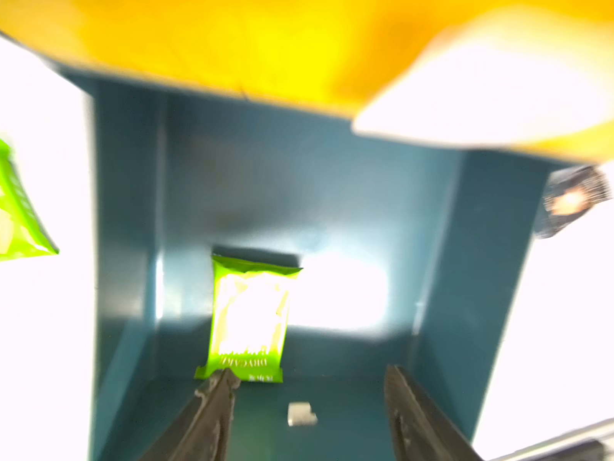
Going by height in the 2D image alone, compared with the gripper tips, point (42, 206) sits higher.
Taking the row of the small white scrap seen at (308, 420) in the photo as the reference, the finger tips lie above it.
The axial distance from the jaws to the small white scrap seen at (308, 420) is 2.8 cm.
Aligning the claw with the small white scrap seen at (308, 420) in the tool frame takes 0.6 cm right and 7.7 cm down.
